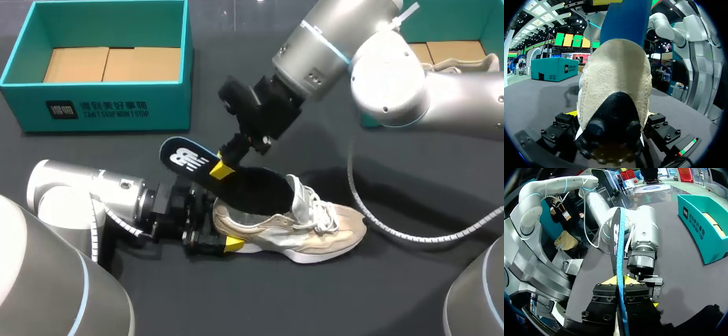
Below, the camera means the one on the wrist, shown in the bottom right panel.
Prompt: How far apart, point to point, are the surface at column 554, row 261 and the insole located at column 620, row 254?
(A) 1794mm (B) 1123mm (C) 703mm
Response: B

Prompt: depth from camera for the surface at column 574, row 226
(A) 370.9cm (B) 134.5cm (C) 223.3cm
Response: B

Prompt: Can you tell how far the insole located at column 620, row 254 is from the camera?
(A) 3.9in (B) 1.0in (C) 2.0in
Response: A

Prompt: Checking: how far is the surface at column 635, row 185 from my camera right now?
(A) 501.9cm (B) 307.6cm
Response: A

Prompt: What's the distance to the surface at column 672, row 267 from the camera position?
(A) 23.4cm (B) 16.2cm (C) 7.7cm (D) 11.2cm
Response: A

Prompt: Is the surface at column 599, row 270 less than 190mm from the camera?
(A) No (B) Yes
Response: A

